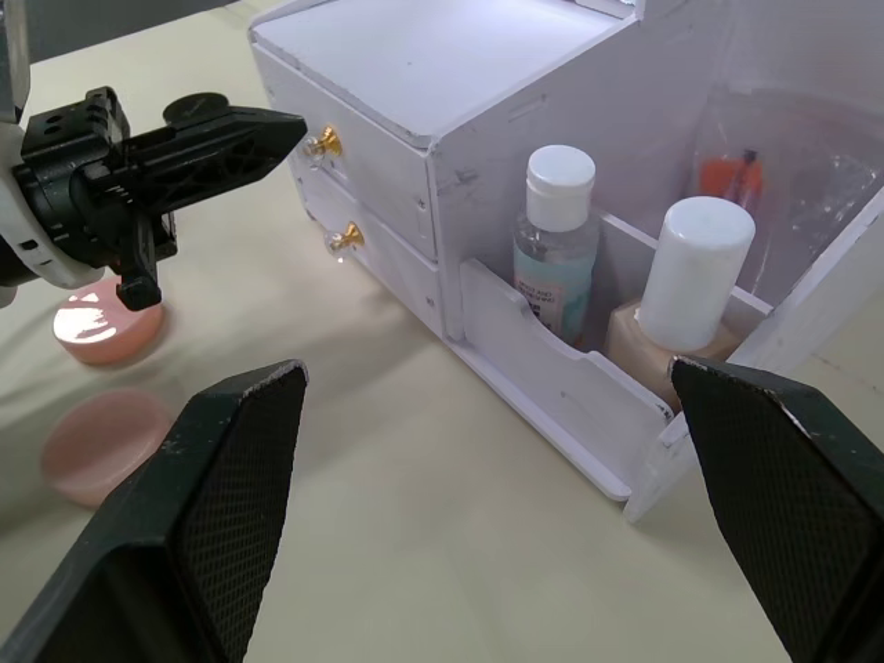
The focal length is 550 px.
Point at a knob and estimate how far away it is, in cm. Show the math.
Location: (339, 242)
Endpoints: (328, 251), (358, 229)
Size in pixels = sqrt((358 - 328)^2 + (251 - 229)^2) = 37 px
Real size: about 2.0 cm
Distance = focal length * real size / size in pixels = 550 * 2.0 / 37 = 29.7 cm
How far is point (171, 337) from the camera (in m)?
0.307
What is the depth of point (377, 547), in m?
0.219
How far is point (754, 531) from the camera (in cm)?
7.7
